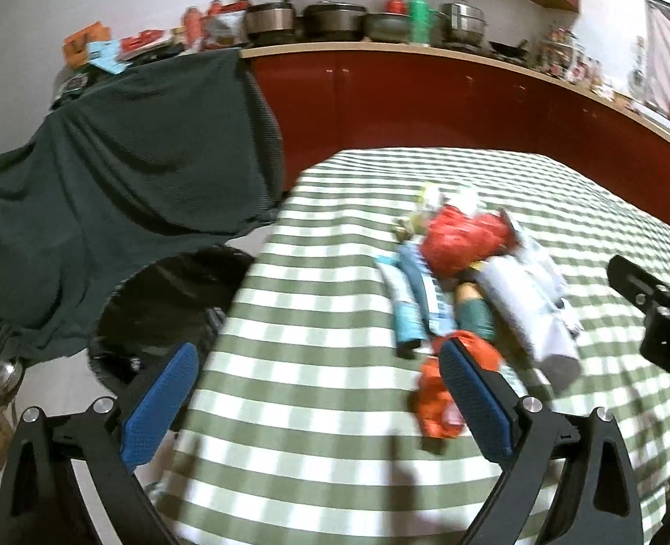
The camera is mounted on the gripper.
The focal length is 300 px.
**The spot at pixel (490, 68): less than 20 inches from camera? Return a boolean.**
false

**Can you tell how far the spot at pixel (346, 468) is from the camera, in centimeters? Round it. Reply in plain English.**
From the viewpoint of this photo, the spot at pixel (346, 468) is 13 centimeters away.

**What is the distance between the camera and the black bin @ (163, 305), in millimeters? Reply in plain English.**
The range from the camera to the black bin @ (163, 305) is 357 millimeters.

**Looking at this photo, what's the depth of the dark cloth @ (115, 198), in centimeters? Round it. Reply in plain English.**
In this image, the depth of the dark cloth @ (115, 198) is roughly 108 centimeters.

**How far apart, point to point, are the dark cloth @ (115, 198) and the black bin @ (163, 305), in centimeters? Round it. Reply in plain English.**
The distance separating the dark cloth @ (115, 198) and the black bin @ (163, 305) is roughly 113 centimeters.

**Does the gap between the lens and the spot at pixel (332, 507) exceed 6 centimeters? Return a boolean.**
true

